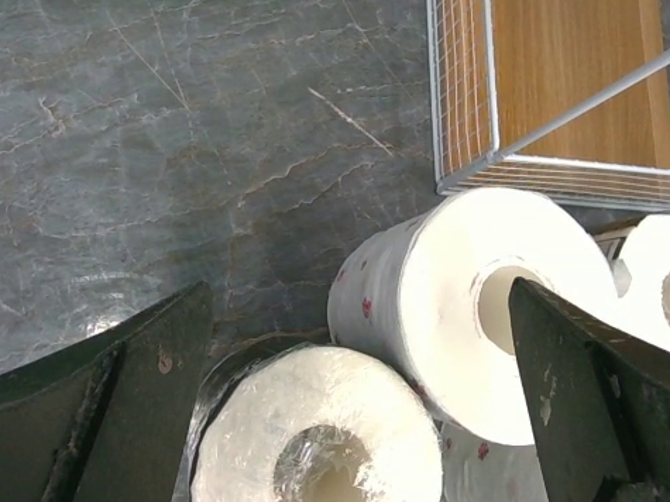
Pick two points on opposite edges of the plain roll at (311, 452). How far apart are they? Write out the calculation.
Actual span ~ 9.6 cm
Edges: (198, 452), (439, 452)
Span in pixels = 439 - 198 = 241 px
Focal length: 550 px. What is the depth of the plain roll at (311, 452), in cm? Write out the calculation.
Depth = focal length * actual span / span in pixels = 550 * 9.6 / 241 = 21.9 cm
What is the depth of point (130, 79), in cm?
31.8
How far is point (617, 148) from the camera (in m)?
0.40
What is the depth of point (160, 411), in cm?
11.3
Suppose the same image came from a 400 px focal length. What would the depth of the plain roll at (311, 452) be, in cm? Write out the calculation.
Depth = focal length * actual span / span in pixels = 400 * 9.6 / 241 = 15.9 cm
